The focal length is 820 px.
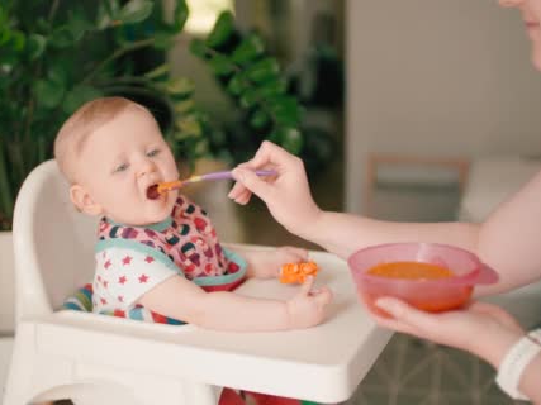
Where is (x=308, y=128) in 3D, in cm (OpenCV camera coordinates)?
(25, -49, 544)

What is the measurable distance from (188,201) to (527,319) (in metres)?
1.79

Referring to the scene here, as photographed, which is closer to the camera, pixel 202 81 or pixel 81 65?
pixel 81 65

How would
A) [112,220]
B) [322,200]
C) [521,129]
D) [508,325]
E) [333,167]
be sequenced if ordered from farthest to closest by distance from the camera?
[333,167], [322,200], [521,129], [112,220], [508,325]

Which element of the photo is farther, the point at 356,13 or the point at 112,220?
the point at 356,13

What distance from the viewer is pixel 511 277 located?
134 centimetres

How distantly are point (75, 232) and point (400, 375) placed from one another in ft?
4.67

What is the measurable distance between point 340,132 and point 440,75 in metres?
2.20

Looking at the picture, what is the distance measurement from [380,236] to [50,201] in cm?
57

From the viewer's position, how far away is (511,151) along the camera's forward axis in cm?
395

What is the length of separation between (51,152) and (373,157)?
2019 millimetres

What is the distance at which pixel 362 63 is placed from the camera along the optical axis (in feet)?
13.2

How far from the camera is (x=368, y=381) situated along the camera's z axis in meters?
2.54

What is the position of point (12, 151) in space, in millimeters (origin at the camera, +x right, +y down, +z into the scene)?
(-626, -124, 1987)

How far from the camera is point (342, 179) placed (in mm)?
5153

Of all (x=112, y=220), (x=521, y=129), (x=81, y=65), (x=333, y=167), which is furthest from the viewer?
(x=333, y=167)

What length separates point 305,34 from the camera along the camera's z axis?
6541 mm

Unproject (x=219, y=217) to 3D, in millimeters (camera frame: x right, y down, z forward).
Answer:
(-263, 75, 4269)

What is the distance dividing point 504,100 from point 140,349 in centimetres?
307

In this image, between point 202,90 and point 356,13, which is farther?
point 202,90

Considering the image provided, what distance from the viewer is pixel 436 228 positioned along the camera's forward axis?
1.41 meters

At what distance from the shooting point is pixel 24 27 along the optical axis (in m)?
2.00

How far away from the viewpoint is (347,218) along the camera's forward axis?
140cm
